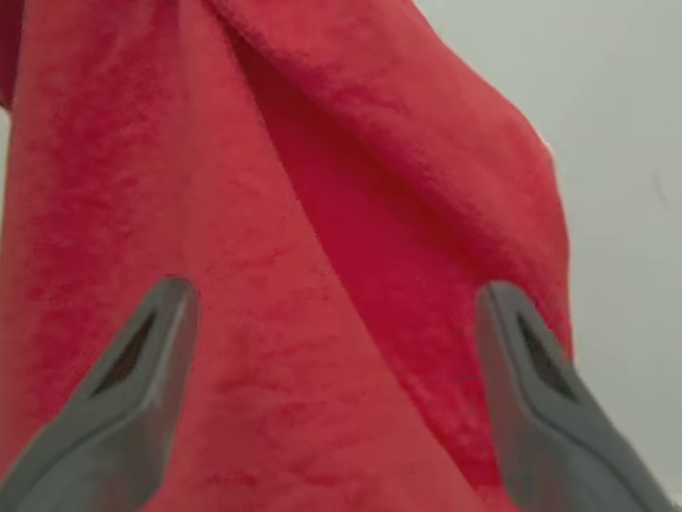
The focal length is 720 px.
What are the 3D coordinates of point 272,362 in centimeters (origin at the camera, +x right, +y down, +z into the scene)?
(-1.2, 1.9, 12.6)

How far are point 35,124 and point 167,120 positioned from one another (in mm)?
26

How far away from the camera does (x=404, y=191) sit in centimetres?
13.8

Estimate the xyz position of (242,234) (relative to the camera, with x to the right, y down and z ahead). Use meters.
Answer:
(-0.018, -0.004, 0.128)

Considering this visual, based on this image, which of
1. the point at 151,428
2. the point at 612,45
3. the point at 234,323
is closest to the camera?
the point at 151,428

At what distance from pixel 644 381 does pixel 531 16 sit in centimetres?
32.8

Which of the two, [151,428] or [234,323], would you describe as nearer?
[151,428]

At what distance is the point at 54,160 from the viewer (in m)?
0.14

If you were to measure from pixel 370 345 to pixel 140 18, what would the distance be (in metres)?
0.08

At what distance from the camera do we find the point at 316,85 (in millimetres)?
129

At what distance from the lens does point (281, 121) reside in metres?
0.14

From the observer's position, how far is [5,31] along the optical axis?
13.9cm

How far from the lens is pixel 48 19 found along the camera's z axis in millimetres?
133

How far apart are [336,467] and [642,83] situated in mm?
473

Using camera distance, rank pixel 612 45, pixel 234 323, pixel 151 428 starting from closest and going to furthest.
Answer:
pixel 151 428 < pixel 234 323 < pixel 612 45

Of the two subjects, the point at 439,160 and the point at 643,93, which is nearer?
the point at 439,160

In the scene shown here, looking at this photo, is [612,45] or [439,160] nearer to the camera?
[439,160]

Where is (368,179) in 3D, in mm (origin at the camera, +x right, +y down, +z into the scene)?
(5, -15, 139)

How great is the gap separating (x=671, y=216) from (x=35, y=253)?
1.673 ft

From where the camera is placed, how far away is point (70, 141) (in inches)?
5.43

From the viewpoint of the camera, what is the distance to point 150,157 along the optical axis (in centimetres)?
14.0

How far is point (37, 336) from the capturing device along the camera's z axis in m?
0.14
